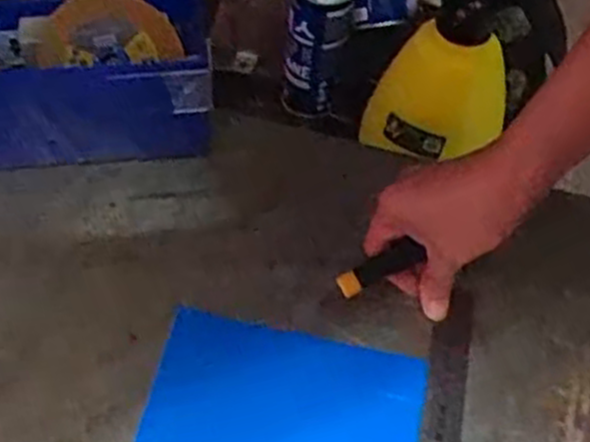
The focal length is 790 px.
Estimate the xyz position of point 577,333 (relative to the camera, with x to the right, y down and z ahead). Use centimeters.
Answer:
(20.4, 8.2, 57.9)

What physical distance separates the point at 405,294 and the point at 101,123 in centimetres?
26.3

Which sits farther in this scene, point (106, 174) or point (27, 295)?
point (106, 174)

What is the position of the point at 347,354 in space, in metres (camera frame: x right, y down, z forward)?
(0.037, 0.093, 0.546)

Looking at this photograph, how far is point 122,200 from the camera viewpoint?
0.62m

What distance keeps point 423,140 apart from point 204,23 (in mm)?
496

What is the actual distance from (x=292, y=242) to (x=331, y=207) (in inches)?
1.86

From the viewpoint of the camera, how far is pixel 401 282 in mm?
575

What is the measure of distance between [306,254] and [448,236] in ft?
0.37

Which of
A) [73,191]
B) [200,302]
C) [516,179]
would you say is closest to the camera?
[516,179]

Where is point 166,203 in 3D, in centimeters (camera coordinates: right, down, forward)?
(-10.1, -1.4, 62.0)

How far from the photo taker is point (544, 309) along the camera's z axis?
586 mm

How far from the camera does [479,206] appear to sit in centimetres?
51.7

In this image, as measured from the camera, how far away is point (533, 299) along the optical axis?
58.8cm

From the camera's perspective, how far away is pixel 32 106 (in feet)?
1.91

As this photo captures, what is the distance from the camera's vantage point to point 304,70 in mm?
871

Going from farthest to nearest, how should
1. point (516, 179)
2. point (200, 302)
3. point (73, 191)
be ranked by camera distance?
point (73, 191), point (200, 302), point (516, 179)

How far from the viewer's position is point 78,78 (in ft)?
1.84

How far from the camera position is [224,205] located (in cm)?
61.9

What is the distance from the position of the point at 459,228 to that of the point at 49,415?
0.29 metres

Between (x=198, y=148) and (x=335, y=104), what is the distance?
0.32m

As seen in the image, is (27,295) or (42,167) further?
(42,167)

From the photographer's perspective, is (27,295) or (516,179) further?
(27,295)
